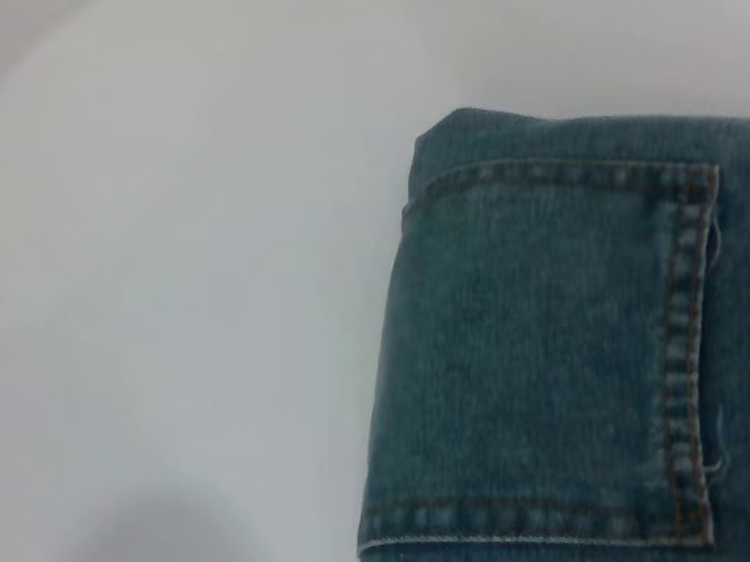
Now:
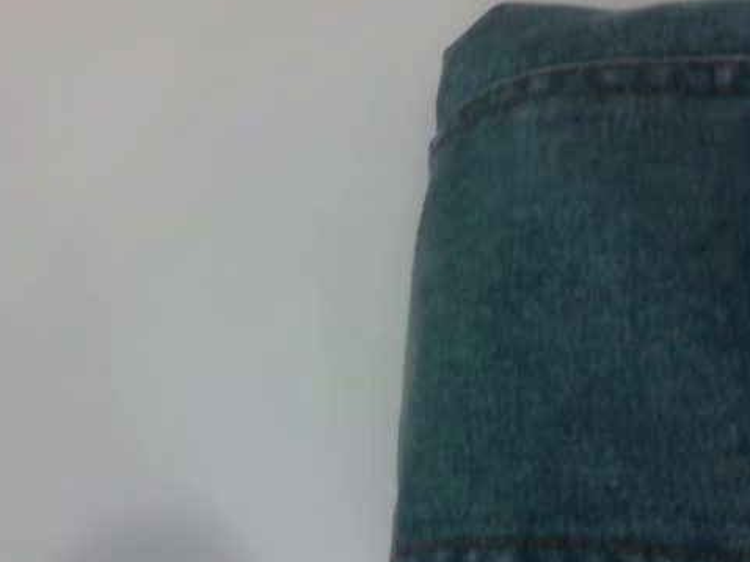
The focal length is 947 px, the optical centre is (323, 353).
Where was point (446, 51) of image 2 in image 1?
[417, 139]
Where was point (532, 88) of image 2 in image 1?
[481, 175]
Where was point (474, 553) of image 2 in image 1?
[423, 510]
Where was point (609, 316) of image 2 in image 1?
[528, 344]
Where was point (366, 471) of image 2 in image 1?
[341, 459]
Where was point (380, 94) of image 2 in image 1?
[365, 168]
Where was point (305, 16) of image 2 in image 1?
[307, 102]
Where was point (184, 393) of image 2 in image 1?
[197, 394]
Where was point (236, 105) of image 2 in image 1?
[248, 168]
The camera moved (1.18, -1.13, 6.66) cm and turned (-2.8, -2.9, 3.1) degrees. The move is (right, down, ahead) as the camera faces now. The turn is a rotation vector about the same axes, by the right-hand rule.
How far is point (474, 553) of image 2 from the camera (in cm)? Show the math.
Match in image 1: (423, 510)
Lens distortion: small
Corrected for the turn = (423, 510) rotated by (2.8, 2.9, -3.1) degrees = (478, 457)
Disparity in y = 457 − 553 = -96 px
Pixels from centre = 457 − 353 = 104 px
Depth = (focal length × move down − pixels from centre × move ahead) ÷ disparity = (947 × (-1.13) − 104 × 6.66) ÷ (-96) = (-1070.11 − 692.64) ÷ (-96) = -1762.75 ÷ (-96) = 18.4 cm
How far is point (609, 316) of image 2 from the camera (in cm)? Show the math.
Match in image 1: (528, 344)
Lens distortion: small
Corrected for the turn = (528, 344) rotated by (2.8, 2.9, -3.1) degrees = (577, 285)
Disparity in x = 577 − 609 = -32 px
Pixels from centre = 577 − 323 = 254 px
Depth = (focal length × move right − pixels from centre × move ahead) ÷ disparity = (947 × 1.18 − 254 × 6.66) ÷ (-32) = (1117.46 − 1691.64) ÷ (-32) = -574.18 ÷ (-32) = 17.9 cm
